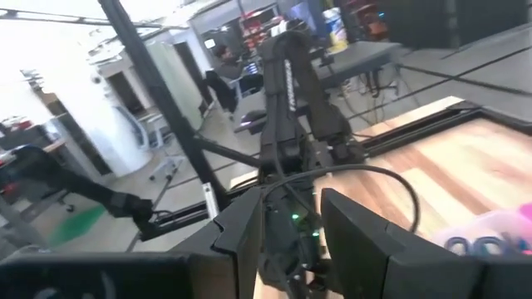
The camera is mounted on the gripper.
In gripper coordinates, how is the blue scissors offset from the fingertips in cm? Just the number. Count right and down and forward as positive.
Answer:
30, 21, 22
